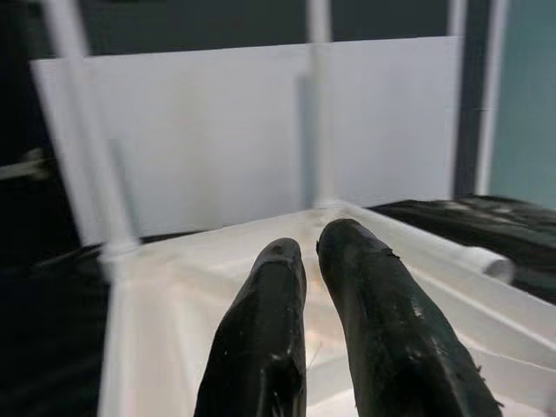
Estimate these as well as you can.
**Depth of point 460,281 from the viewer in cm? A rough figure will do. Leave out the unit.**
35

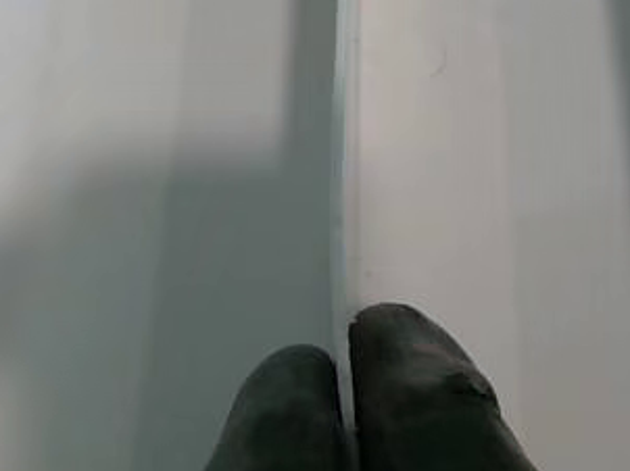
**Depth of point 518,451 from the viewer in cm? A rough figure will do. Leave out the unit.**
7

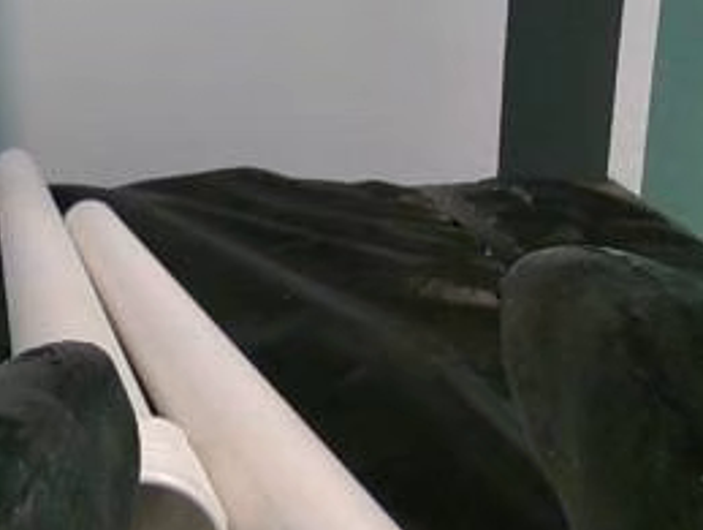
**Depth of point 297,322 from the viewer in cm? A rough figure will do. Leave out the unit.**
41

